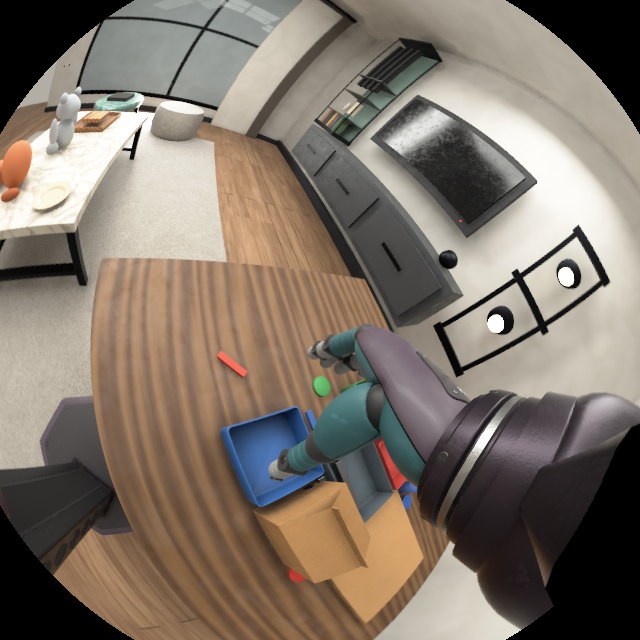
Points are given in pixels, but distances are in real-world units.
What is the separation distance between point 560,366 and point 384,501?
6.161ft

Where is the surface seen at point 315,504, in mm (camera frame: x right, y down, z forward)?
(-6, 255, 235)

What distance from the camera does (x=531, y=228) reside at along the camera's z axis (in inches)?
43.73

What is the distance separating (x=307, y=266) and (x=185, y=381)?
1.818 m

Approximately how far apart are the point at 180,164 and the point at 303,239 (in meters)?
1.613

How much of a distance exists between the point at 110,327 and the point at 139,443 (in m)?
0.188

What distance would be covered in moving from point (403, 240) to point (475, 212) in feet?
2.483

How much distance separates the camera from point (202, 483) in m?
0.234

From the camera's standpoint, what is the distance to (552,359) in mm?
1049

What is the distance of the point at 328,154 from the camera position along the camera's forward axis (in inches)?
68.12

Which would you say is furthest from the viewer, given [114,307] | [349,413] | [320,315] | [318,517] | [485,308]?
[485,308]

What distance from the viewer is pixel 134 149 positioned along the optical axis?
3.680 ft

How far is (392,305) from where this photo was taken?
141.1 cm

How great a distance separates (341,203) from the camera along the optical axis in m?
1.669

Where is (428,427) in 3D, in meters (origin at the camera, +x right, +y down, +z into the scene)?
(0.037, 0.037, 0.064)

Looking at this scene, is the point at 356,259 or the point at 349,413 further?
the point at 356,259

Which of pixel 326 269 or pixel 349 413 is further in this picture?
pixel 326 269

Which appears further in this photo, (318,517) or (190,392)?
(190,392)

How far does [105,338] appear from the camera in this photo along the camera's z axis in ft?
0.775

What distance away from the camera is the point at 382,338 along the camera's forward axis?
11.8 centimetres

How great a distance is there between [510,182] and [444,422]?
6.724 ft

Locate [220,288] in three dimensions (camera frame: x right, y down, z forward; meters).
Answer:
(-0.206, -0.065, 0.427)

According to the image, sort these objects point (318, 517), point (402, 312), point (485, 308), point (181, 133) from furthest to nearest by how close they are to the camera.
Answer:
point (181, 133) > point (485, 308) > point (402, 312) > point (318, 517)
